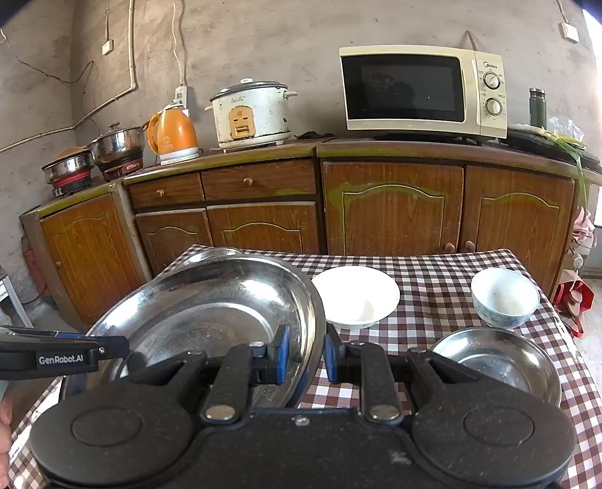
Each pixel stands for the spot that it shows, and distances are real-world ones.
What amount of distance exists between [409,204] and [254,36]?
1.063 meters

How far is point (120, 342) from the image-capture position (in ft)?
0.550

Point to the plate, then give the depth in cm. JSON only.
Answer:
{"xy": [211, 312], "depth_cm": 19.8}

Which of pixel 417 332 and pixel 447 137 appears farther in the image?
pixel 447 137

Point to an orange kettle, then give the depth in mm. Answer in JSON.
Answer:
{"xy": [173, 135], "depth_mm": 925}

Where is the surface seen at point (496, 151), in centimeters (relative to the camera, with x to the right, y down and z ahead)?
(49.4, -28.5, 54.1)

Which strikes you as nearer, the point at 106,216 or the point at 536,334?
the point at 536,334

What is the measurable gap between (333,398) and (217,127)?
0.926 meters

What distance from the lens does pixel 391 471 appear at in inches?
1.51

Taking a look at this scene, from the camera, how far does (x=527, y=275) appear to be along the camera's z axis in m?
0.483

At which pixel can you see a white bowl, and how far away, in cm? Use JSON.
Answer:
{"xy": [356, 297], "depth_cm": 49.2}

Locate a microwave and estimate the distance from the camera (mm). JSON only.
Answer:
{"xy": [421, 90], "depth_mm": 594}

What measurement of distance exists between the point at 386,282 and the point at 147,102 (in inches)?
64.29

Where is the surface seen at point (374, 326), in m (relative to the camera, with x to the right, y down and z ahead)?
(0.121, 0.105, 0.447)

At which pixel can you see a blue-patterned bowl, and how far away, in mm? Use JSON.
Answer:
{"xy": [504, 297], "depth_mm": 412}

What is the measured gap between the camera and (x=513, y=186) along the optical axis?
1.835 ft

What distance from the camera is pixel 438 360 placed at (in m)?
0.079

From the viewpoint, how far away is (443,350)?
351mm

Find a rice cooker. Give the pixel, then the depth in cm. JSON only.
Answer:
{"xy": [252, 113], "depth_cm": 80.9}

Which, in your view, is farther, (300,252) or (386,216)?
(300,252)

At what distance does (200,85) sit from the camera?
1.144m

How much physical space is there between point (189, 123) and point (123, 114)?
872mm

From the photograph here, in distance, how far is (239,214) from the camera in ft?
2.835
